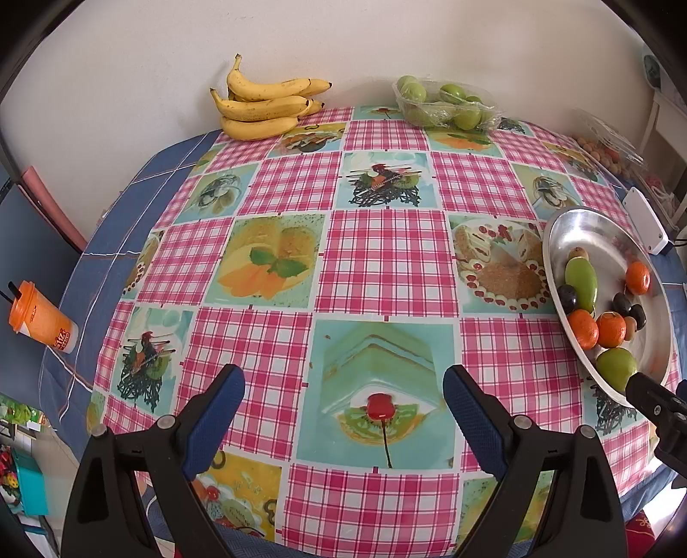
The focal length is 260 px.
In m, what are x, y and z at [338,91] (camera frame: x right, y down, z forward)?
(-0.007, -0.410, 0.414)

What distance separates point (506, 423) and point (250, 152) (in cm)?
48.5

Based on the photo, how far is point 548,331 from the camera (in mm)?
184

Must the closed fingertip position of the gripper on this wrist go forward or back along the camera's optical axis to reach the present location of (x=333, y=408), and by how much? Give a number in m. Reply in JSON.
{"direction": "forward", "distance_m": 0.053}

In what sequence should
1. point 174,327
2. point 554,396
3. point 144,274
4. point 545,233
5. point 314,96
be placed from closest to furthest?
point 554,396
point 545,233
point 174,327
point 144,274
point 314,96

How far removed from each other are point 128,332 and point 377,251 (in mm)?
310

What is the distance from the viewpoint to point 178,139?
514mm

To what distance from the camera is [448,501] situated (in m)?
0.133

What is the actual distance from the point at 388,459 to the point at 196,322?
216 millimetres

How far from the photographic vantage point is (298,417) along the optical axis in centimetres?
18.2

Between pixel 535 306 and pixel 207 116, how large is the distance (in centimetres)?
72.6

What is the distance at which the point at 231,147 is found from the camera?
1.385ft

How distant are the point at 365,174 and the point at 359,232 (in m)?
0.103

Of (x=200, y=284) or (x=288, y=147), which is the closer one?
(x=200, y=284)

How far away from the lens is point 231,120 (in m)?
0.395

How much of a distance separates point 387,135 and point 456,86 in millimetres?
176

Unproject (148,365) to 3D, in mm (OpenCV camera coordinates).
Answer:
(-208, 76, 219)

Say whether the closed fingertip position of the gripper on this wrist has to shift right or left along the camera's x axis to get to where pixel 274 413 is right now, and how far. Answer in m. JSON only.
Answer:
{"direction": "left", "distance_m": 0.053}

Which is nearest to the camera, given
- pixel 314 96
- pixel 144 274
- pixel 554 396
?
pixel 554 396

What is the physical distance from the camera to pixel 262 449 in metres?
0.171

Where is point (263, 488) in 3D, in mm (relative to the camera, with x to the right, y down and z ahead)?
(-60, 147, 154)

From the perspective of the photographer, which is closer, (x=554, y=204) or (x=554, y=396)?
(x=554, y=396)

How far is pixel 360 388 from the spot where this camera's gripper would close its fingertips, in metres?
0.069

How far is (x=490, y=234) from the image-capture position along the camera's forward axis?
241 mm

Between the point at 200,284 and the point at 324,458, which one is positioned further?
the point at 200,284

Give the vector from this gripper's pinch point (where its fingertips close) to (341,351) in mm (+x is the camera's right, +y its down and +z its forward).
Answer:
(0, 10, 74)

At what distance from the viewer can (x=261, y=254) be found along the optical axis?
0.267 meters
